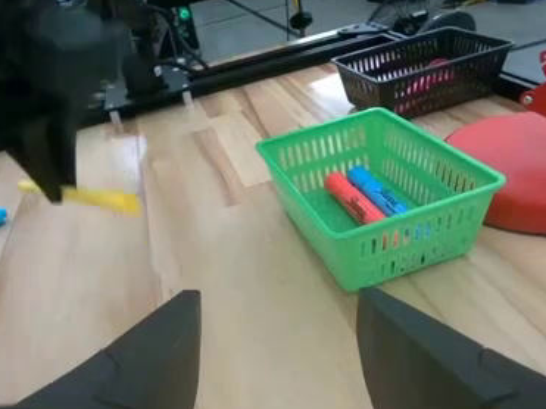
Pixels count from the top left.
Are the jaws nearer the black bin at pixel [429, 71] or the green bin at pixel [442, 181]?
(A) the green bin (B) the black bin

(A)

Tell me the sideways distance I'd have to cover to line up with the red marker at pixel [364, 211].
(A) 0.081 metres left (B) 0.081 metres right

(B)

